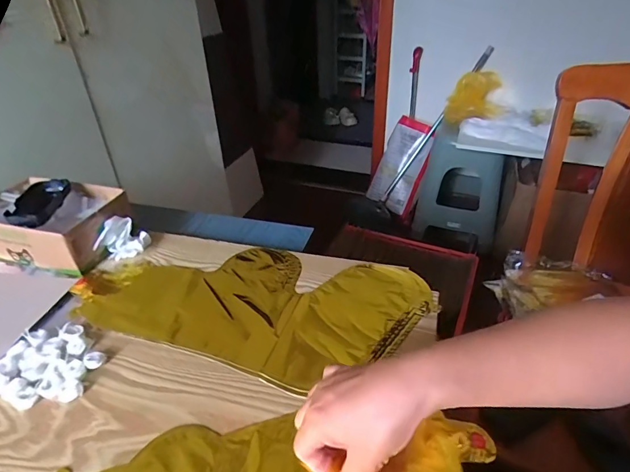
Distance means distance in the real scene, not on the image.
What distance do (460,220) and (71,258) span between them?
1.743 m

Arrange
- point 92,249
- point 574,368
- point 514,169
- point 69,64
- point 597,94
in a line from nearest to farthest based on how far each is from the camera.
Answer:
1. point 574,368
2. point 92,249
3. point 597,94
4. point 69,64
5. point 514,169

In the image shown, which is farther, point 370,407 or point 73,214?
point 73,214

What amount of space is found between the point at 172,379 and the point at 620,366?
0.401m

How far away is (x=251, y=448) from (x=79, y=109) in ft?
2.900

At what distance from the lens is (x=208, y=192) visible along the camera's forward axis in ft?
5.803

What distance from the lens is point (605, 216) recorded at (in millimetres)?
871

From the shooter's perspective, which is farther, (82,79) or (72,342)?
(82,79)

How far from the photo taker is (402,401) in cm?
27.9

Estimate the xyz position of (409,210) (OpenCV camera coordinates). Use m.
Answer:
(0.481, -0.131, 2.028)

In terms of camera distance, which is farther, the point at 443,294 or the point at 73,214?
the point at 443,294

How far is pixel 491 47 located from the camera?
2.163m

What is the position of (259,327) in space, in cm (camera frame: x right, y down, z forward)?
(-6.4, 10.7, 47.9)

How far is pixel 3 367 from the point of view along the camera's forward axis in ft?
1.460

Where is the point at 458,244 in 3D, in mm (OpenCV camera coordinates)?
(736, 45, 2025)

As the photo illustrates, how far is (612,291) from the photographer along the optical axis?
872 millimetres

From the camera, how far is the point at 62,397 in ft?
1.362

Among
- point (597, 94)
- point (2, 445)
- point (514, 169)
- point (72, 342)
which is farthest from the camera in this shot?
point (514, 169)

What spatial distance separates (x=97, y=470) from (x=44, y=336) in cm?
19.3

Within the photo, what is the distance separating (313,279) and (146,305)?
0.213m

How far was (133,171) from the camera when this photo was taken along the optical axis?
1.587 metres

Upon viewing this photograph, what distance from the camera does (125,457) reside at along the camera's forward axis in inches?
14.34

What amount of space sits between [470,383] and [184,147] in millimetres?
1578
